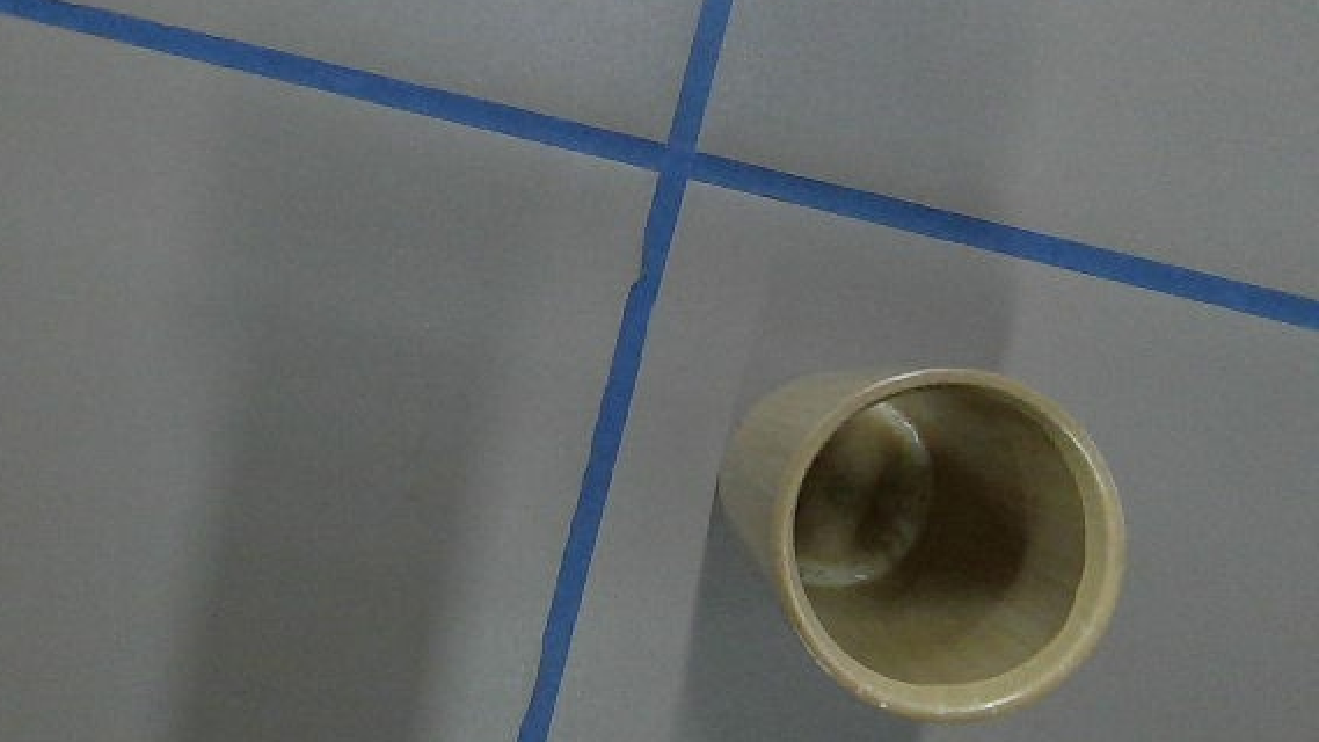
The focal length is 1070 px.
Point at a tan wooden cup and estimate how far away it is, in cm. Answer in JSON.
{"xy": [949, 541], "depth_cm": 35.7}
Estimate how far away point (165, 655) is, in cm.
38.2
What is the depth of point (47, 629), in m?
0.38
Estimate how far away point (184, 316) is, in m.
0.38
